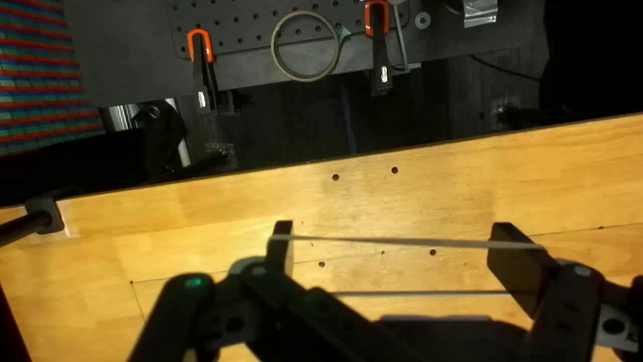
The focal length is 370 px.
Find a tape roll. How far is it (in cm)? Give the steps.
Pixel: (295, 76)
Opposite edges: (271, 46), (340, 46)
Size in pixels = 340 − 271 = 69 px
Actual size ≈ 10.3 cm
Distance from the camera = focal length × actual size ÷ size in pixels = 370 × 10.3 ÷ 69 = 55.2 cm
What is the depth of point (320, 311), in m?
0.089
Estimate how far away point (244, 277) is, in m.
0.112
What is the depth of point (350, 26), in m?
0.528
